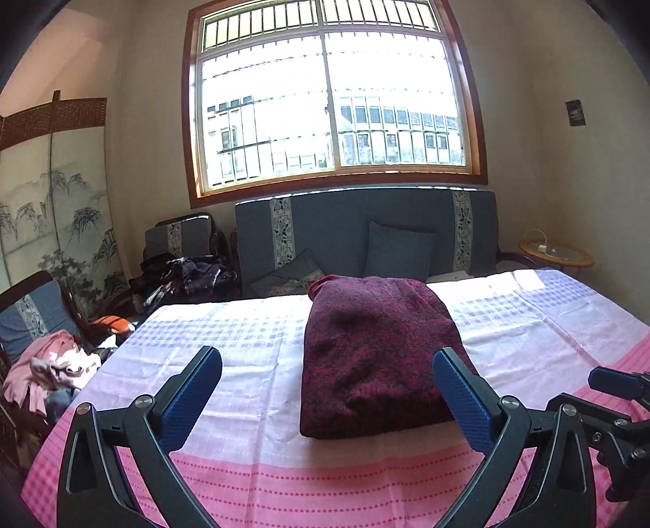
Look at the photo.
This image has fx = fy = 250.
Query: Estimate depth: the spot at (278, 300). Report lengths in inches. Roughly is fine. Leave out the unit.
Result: 25
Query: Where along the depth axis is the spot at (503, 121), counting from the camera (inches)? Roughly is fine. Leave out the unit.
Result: 48
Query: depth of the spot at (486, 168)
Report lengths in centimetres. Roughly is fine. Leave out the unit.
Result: 135
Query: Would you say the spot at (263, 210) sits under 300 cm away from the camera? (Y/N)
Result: Y
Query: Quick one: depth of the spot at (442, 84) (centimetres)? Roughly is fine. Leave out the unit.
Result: 133
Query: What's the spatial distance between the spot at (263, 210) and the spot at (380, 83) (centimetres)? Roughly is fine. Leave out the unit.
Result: 125
